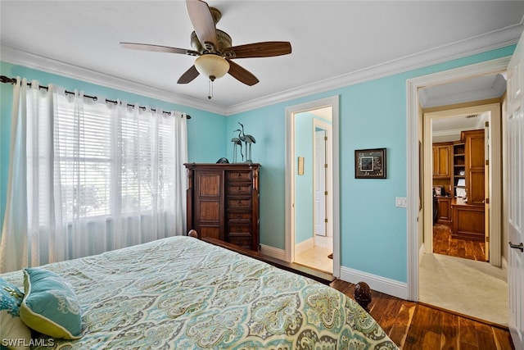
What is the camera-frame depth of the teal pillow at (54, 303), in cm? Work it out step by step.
Edges: (51, 271), (52, 337)
Real size parallel to the image plane ≈ 26.4 cm
Size in pixels = sqrt((52 - 51)^2 + (337 - 271)^2) = 66 px
Focal length ≈ 230 px
Distance from the camera = focal length * real size / size in pixels = 230 * 26.4 / 66 = 92.0 cm
